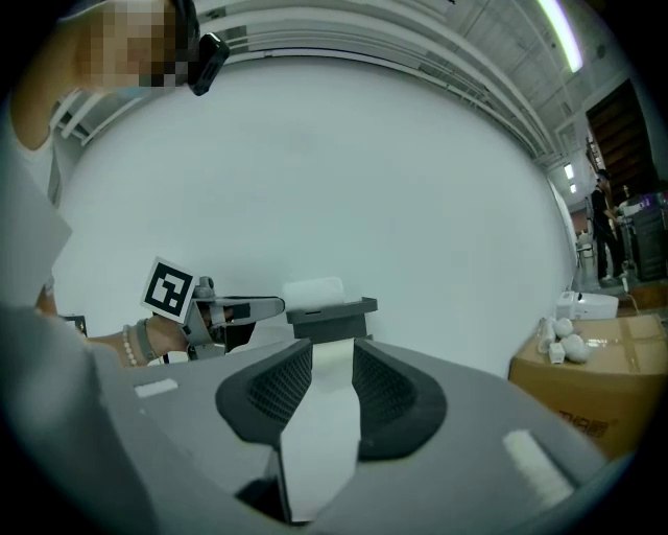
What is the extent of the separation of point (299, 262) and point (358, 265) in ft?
0.48

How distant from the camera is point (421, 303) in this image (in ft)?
1.31

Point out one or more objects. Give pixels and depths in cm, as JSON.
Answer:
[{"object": "roll", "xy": [313, 291], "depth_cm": 27.1}]

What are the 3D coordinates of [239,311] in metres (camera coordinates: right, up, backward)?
(-0.129, -0.066, -0.195)

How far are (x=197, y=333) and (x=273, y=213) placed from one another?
309 millimetres

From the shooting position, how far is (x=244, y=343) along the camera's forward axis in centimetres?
22.8

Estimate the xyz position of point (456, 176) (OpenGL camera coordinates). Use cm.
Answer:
(52.6, 37.5, -51.9)

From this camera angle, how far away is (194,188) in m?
0.34

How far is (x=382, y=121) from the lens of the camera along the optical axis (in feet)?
1.64

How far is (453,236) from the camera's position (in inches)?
18.02

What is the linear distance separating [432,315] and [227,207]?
635 mm

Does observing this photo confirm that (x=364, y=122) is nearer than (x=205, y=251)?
No

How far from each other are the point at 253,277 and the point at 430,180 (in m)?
0.65

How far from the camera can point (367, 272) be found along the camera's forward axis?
38.9 centimetres

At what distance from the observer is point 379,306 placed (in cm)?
38.0

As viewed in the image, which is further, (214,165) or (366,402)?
(214,165)

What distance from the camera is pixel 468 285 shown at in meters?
0.44

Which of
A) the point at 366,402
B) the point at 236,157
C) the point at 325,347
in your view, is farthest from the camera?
the point at 236,157
